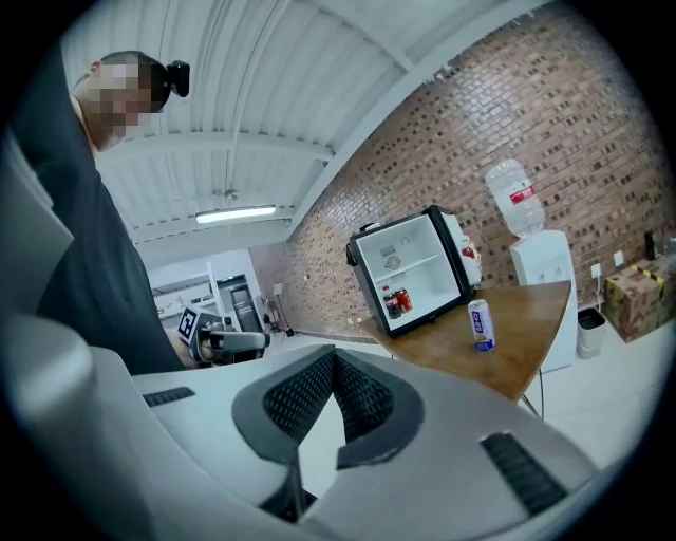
* **depth reading for pixel (282,133):** 62 inches
* **closer one (pixel (194,311), pixel (401,271)):** pixel (194,311)
* **measured depth of pixel (277,168):** 83 inches
* **shallower of pixel (342,208) and pixel (410,252):** pixel (410,252)
* **pixel (445,207) z distance from camera:** 47 inches
* **pixel (277,168)–pixel (445,207) distance:** 89 inches
* **distance between pixel (401,271) and pixel (410,252):** 9 inches
